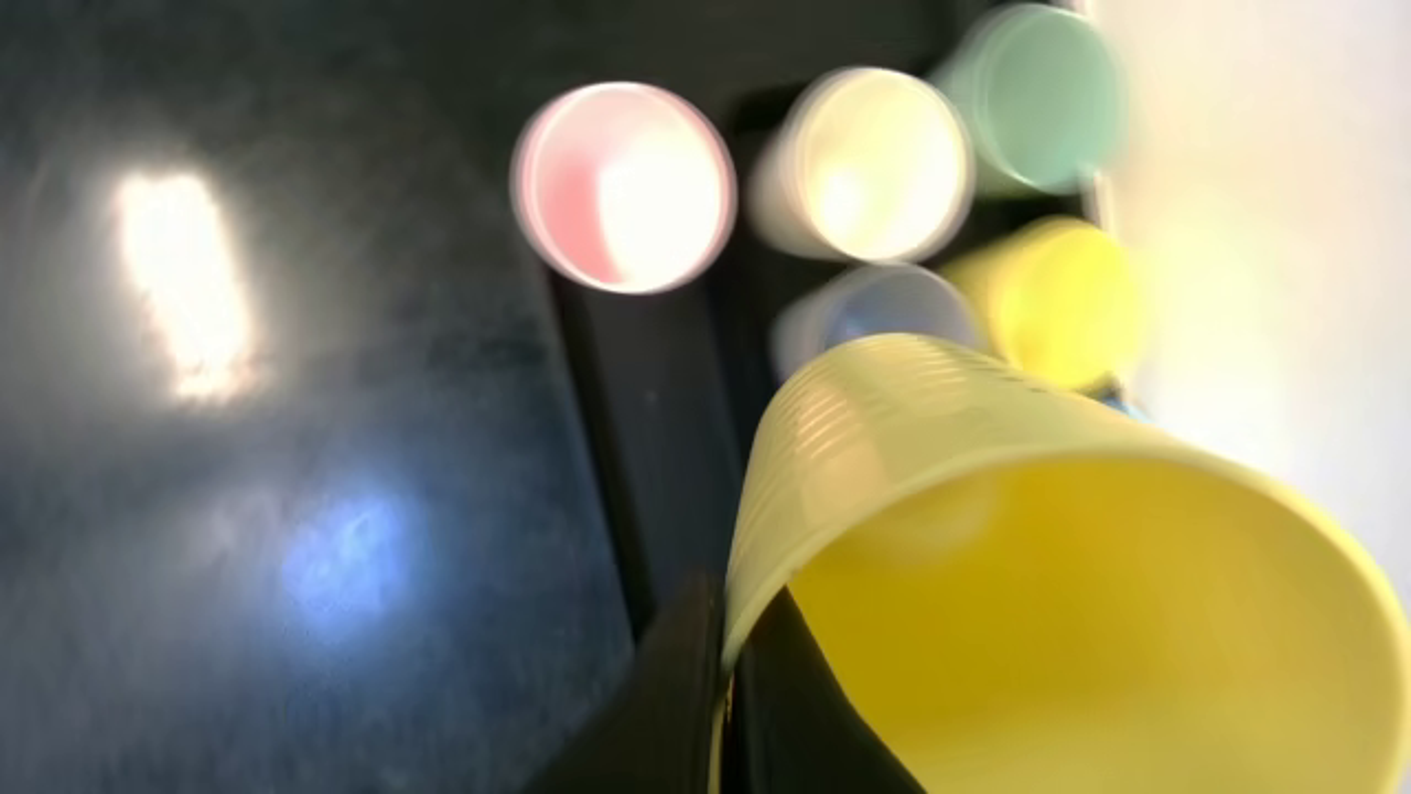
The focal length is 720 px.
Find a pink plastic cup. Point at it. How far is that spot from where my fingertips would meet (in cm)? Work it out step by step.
Where the fingertips would meet: pixel (691, 663), depth ≈ 9.6 cm
Pink plastic cup: pixel (625, 190), depth ≈ 27.1 cm
Ahead = object depth − fingertip depth = 27.1 − 9.6 = 17.5 cm
Right of the fingertips ≈ -2.5 cm
Down from the fingertips ≈ -11.5 cm
Total distance = √(ahead² + right² + down²) = √(17.5² + (-2.5)² + (-11.5)²) = 21.1 cm
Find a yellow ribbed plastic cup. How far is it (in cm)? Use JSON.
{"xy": [1037, 576], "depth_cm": 12.8}
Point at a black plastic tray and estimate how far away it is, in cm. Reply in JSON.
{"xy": [664, 420], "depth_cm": 35.3}
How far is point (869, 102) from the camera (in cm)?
28.2
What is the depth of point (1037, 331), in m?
0.305
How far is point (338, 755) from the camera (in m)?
0.324
